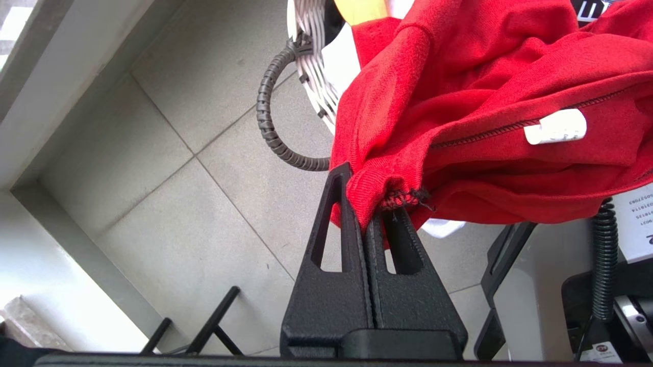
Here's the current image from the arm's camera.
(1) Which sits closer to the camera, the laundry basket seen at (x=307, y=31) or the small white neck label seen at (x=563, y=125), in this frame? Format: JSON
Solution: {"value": "small white neck label"}
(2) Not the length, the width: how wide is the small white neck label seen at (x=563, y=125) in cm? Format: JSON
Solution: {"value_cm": 1.2}
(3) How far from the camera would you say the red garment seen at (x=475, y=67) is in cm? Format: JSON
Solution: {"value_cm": 19.4}
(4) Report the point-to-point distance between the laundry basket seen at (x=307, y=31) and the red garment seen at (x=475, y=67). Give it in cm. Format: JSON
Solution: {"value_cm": 17.1}
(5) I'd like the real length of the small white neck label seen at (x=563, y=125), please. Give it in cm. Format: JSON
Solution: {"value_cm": 2.5}
